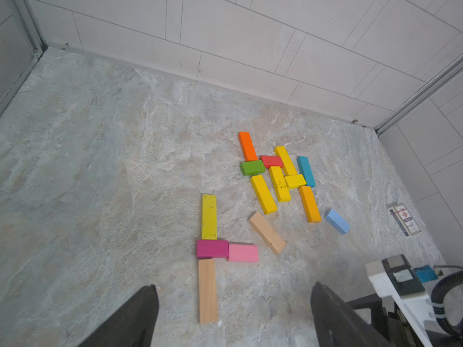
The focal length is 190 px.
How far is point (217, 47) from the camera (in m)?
0.519
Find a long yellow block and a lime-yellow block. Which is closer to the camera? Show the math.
Long yellow block: pixel (257, 181), depth ~ 44.8 cm
Lime-yellow block: pixel (209, 199), depth ~ 39.0 cm
Compare the depths: 39.0 < 44.8
Answer: lime-yellow block
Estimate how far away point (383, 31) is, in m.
0.517
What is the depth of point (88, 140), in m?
0.379
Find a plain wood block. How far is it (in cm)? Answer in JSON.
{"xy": [206, 264], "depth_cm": 33.1}
